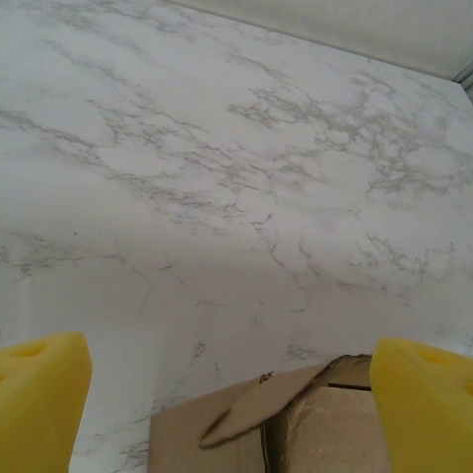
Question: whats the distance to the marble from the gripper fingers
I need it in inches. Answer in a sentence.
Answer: Measured from the fingertips, the marble is 11.5 inches away.

